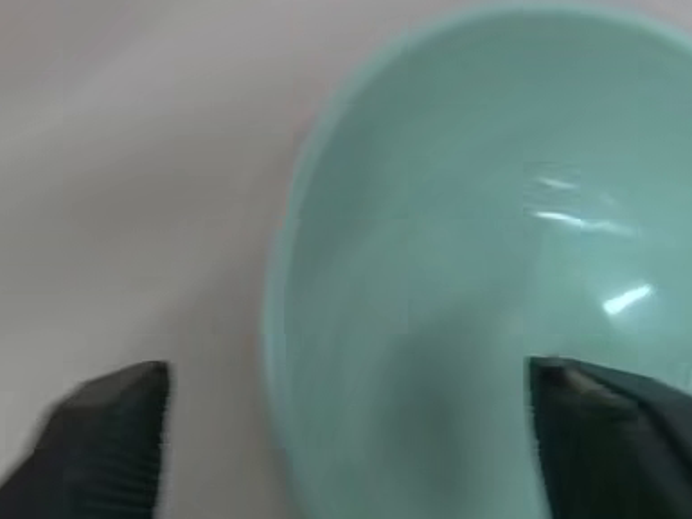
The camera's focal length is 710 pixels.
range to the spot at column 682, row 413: 2.9 in.
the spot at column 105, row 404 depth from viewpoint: 3.1 in.
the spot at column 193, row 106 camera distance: 6.7 in.
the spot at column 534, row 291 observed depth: 6.5 in.
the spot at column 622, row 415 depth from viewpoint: 3.1 in.
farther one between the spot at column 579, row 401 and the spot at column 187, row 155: The spot at column 187, row 155.
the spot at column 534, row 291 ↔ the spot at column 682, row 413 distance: 3.6 in.
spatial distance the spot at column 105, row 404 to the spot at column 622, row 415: 2.3 in.
